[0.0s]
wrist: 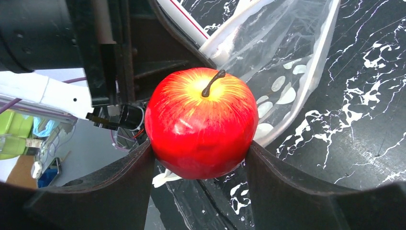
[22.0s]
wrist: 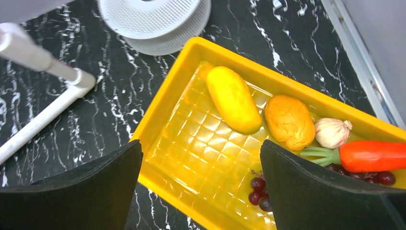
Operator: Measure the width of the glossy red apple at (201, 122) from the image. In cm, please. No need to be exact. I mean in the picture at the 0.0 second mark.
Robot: 7
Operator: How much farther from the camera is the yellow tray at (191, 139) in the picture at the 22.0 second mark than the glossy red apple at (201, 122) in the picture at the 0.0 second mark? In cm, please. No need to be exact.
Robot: 26
